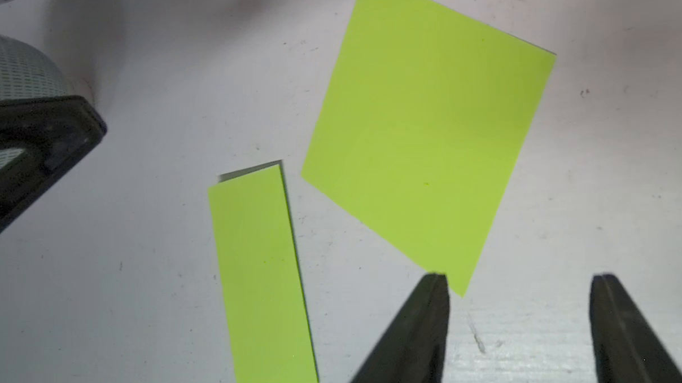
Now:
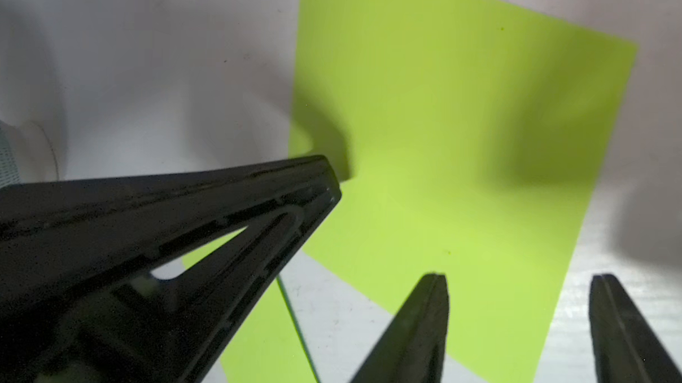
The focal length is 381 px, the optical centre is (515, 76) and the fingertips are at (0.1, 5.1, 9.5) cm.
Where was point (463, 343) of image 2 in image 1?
[420, 248]
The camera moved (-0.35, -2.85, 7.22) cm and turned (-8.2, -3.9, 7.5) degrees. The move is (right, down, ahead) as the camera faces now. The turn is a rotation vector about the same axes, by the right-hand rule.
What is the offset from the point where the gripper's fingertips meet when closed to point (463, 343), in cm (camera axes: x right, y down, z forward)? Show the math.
Same point in image 1: (420, 248)
Lens distortion: small
Corrected for the turn = (420, 248) rotated by (8.2, 3.9, -7.5) degrees = (470, 193)
Parallax in y = 193 - 343 = -150 px
Pixels from centre = 193 - 76 = 117 px
Depth = (focal length * move down - pixels from centre * move ahead) / parallax = (381 * (-2.85) - 117 * 7.22) / (-150) = (-1085.85 - 844.74) / (-150) = -1930.59 / (-150) = 12.9 cm
Right of the camera ≈ -1.8 cm
Down from the camera ≈ 8.5 cm
From the fingertips = (right, down, depth) - fingertips = (-1.8, 8.5, 12.9) - (0.1, 5.1, 9.5) = (-1.9, 3.4, 3.4) cm
Is that point where the fingertips would close? no
